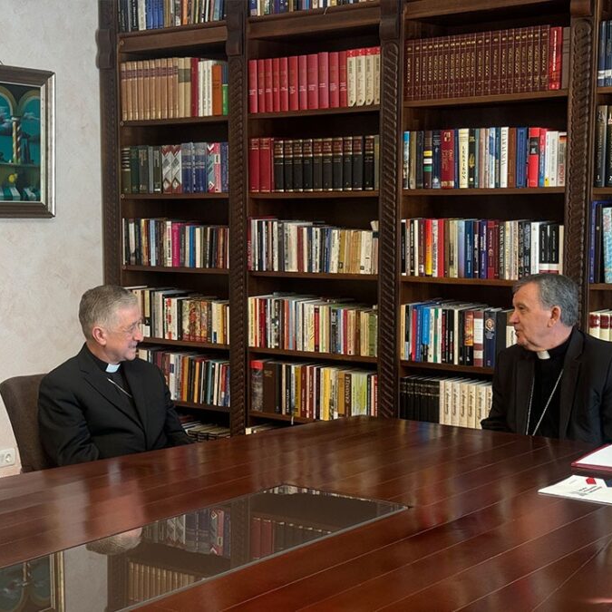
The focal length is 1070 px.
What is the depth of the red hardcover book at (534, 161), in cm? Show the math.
Edge pixels: (535, 127), (533, 187)
Physical size: about 24.7 cm
Size in pixels = sqrt((535 - 533)^2 + (187 - 127)^2) = 60 px
Distance = focal length * physical size / size in pixels = 1070 * 24.7 / 60 = 440.5 cm
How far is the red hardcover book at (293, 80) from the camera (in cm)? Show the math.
Edge pixels: (293, 56), (294, 111)
Physical size: about 25.7 cm
Size in pixels = sqrt((294 - 293)^2 + (111 - 56)^2) = 55 px
Distance = focal length * physical size / size in pixels = 1070 * 25.7 / 55 = 500.0 cm
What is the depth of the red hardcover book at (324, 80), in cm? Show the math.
Edge pixels: (323, 52), (324, 108)
Physical size: about 25.8 cm
Size in pixels = sqrt((324 - 323)^2 + (108 - 52)^2) = 56 px
Distance = focal length * physical size / size in pixels = 1070 * 25.8 / 56 = 493.0 cm
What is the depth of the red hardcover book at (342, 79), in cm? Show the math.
Edge pixels: (342, 51), (342, 107)
Physical size: about 25.5 cm
Size in pixels = 107 - 51 = 56 px
Distance = focal length * physical size / size in pixels = 1070 * 25.5 / 56 = 487.2 cm
